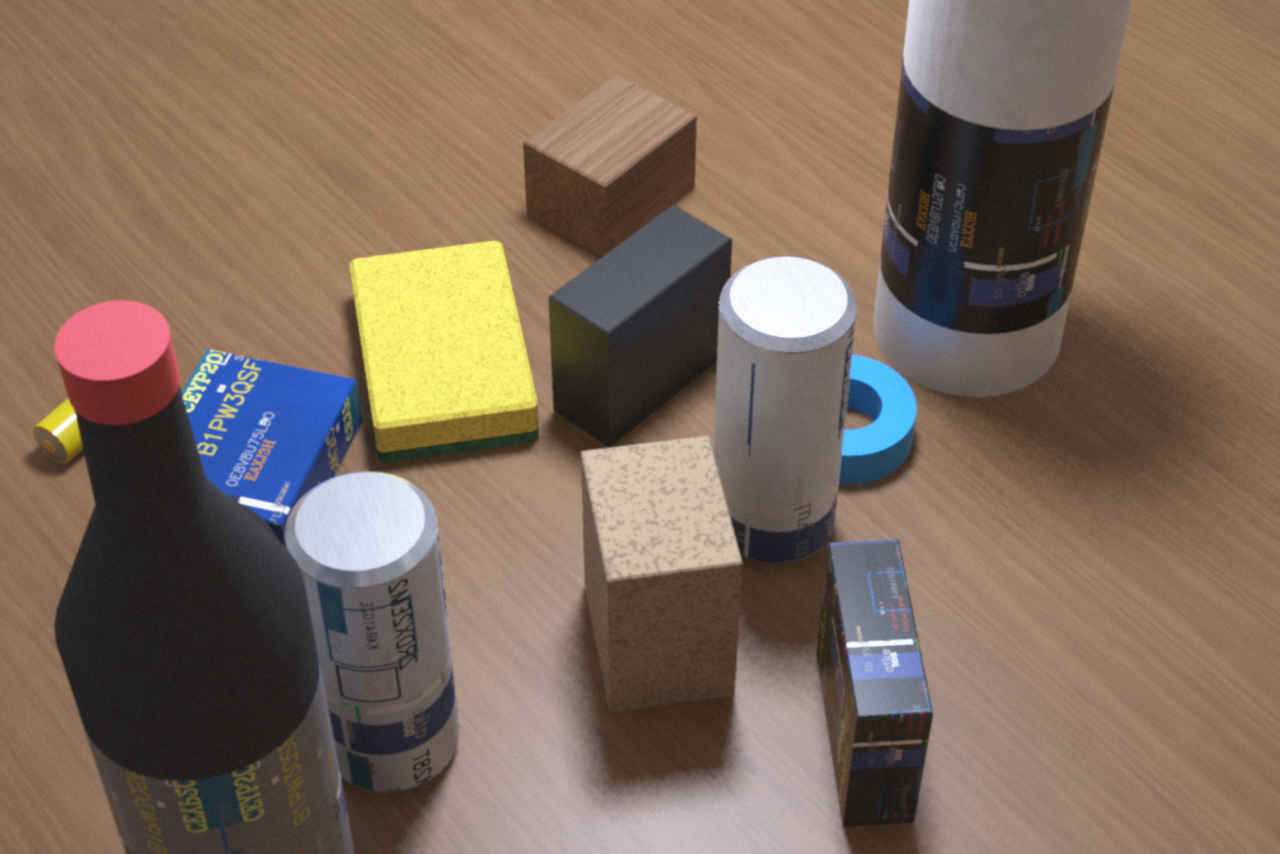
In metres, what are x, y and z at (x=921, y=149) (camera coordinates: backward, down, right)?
(-0.879, -0.116, 0.118)

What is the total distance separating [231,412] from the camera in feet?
2.996

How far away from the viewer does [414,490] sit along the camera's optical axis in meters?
0.743

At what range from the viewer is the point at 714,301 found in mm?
943

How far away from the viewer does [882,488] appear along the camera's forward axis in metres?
0.922

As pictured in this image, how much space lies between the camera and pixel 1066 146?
859 millimetres

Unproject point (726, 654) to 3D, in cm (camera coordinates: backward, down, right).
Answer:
(-82.4, 8.9, 3.4)

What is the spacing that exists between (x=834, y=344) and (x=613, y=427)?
0.520 feet

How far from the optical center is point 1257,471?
3.047ft

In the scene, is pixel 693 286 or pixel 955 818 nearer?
pixel 955 818

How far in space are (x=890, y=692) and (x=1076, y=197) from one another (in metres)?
0.251

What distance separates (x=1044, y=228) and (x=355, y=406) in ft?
1.017

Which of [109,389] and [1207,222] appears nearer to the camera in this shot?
[109,389]

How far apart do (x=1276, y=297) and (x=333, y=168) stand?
1.542 ft

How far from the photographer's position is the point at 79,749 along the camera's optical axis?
2.715 ft

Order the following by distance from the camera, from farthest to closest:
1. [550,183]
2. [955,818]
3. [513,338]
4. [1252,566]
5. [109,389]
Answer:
[550,183] → [513,338] → [1252,566] → [955,818] → [109,389]

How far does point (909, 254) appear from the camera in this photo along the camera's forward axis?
0.921 meters
